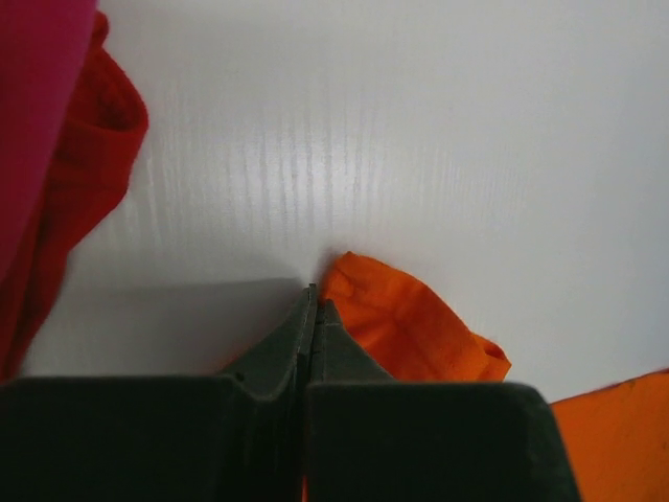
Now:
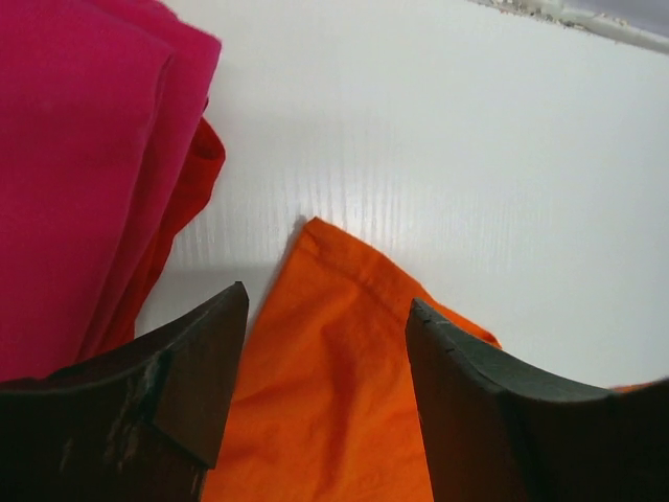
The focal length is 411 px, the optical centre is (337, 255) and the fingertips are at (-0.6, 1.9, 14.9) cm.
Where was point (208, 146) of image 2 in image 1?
[119, 106]
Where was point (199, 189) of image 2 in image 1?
[105, 178]
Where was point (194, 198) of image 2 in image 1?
[99, 191]
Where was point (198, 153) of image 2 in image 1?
[100, 118]
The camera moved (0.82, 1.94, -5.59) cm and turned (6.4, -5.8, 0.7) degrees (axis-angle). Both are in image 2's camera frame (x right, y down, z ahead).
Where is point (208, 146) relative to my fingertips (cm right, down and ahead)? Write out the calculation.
In image 1: (119, 106)
Lens distortion: small
Corrected for the turn = (119, 106) rotated by (-6.4, 5.8, -0.7) degrees = (174, 164)
Shift in x = 174 − 208 = -34 px
Pixels from centre = 174 − 337 = -163 px
Depth = (focal length × move right − pixels from centre × move ahead) / shift = (411 × 0.82 − (-163) × (-5.59)) / (-34) = (337.02 − 911.17) / (-34) = -574.15 / (-34) = 16.9 cm
Right of the camera = (x − centre x) × depth / focal length = (208 − 337) × 16.9 / 411 = -5.3 cm
Down from the camera = (y − centre y) × depth / focal length = (146 − 255) × 16.9 / 411 = -4.5 cm
Offset = (right, down, depth) − fingertips = (-5.3, -4.5, 16.9) − (-0.6, 1.9, 14.9) = (-4.7, -6.4, 2.0) cm
Is that point where the fingertips would close? no
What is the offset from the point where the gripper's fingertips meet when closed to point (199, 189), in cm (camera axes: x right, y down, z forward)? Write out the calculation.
In image 1: (105, 178)
Lens distortion: small
Corrected for the turn = (105, 178) rotated by (-6.4, 5.8, -0.7) degrees = (159, 230)
Shift in y = 230 − 189 = 41 px
Pixels from centre = 230 − 255 = -25 px
Depth = (focal length × move down − pixels from centre × move ahead) / shift = (411 × 1.94 − (-25) × (-5.59)) / 41 = (797.34 − 139.75) / 41 = 657.59 / 41 = 16.0 cm
Right of the camera = (x − centre x) × depth / focal length = (199 − 337) × 16.0 / 411 = -5.4 cm
Down from the camera = (y − centre y) × depth / focal length = (189 − 255) × 16.0 / 411 = -2.6 cm
Offset = (right, down, depth) − fingertips = (-5.4, -2.6, 16.0) − (-0.6, 1.9, 14.9) = (-4.8, -4.5, 1.1) cm
Is that point where the fingertips would close? no
